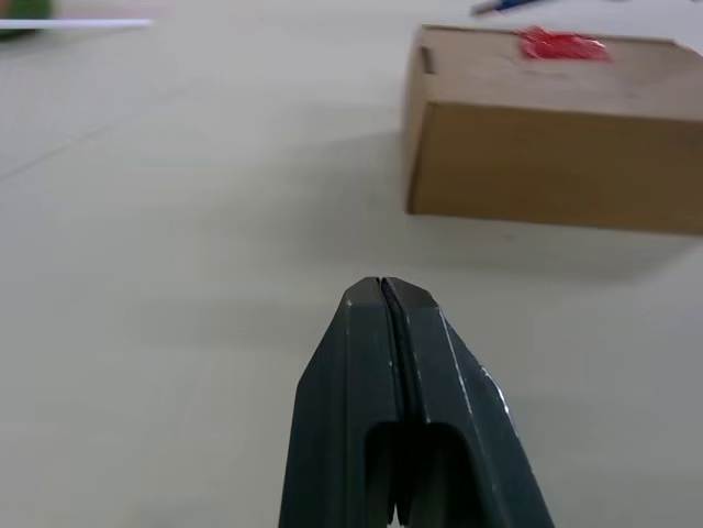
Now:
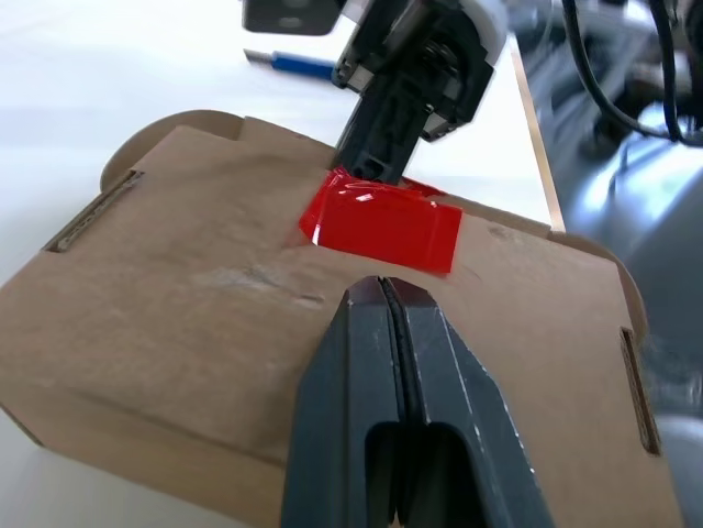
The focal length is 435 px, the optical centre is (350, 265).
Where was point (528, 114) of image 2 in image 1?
out of view
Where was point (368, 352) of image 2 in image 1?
on the gripper
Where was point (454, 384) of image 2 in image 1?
on the gripper
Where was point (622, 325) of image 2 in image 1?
out of view
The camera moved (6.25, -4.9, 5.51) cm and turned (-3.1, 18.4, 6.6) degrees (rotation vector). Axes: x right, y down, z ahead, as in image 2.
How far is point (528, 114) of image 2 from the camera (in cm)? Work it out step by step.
In image 1: out of view, so can't triangulate
Depth by eye ≈ 39.3 cm
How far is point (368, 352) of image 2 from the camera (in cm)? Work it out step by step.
In image 1: it moves with the camera, so can't triangulate
Depth by eye ≈ 6.4 cm
